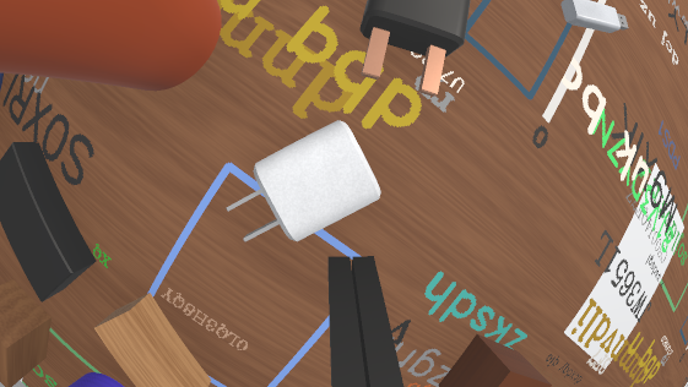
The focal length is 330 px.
What distance is point (421, 218) from the camera at?
13.1 cm.
Is the plug near (314, 183) more than 20 cm from where the picture was taken? Yes or no?
No.
How far away from the viewer does the block near (492, 382) sit?
11.2 cm.
